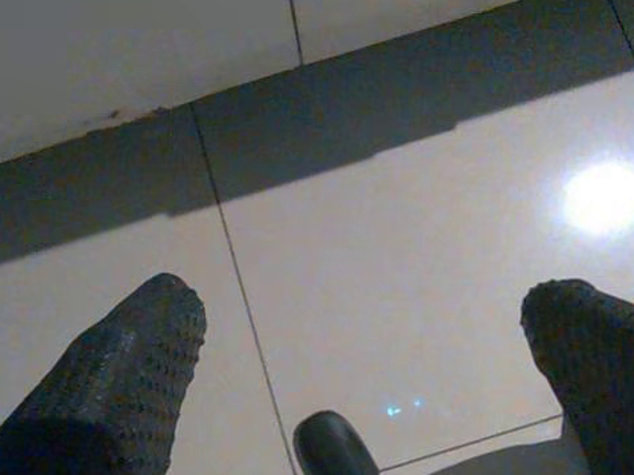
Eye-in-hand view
Between the spot at pixel column 142, row 400 and the spot at pixel column 485, row 410, the one lying at greater depth is the spot at pixel column 485, row 410.
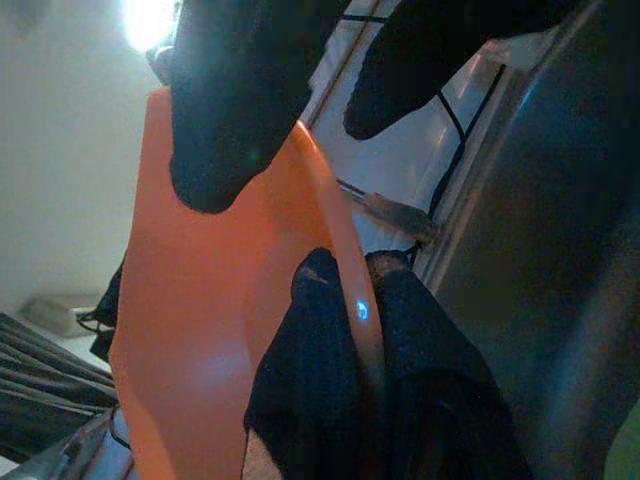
Between the spot at pixel column 439, row 242 and the spot at pixel column 324, row 364, the one lying at greater depth is the spot at pixel column 439, row 242.
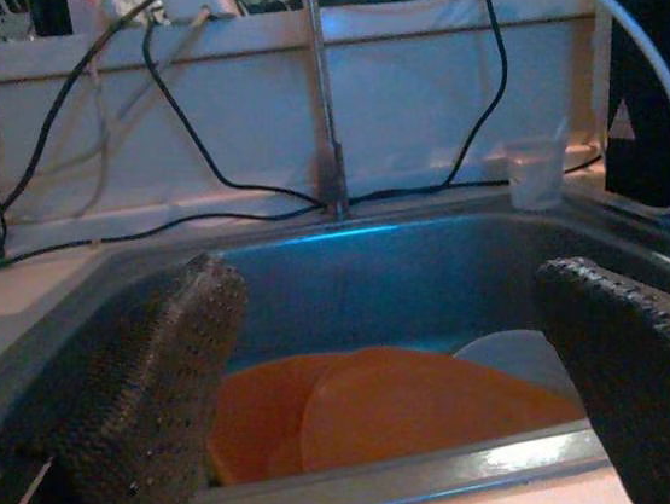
Between the spot at pixel column 255, row 76 and the spot at pixel column 293, row 372, the one lying at greater depth is the spot at pixel column 255, row 76.
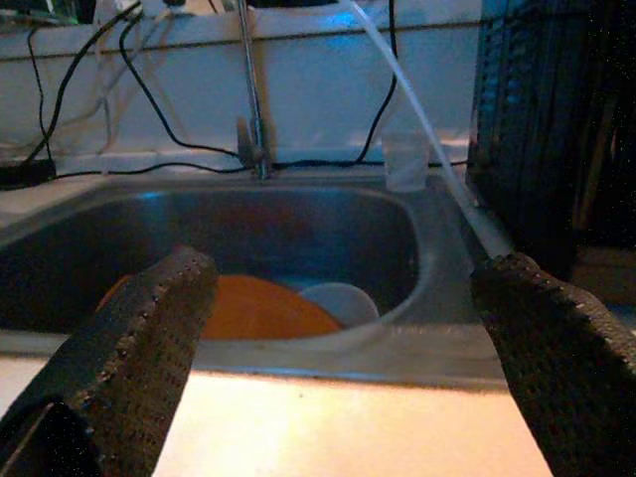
Between the spot at pixel column 590, row 367 and the spot at pixel column 39, row 203, the one lying at greater depth is the spot at pixel column 39, row 203.
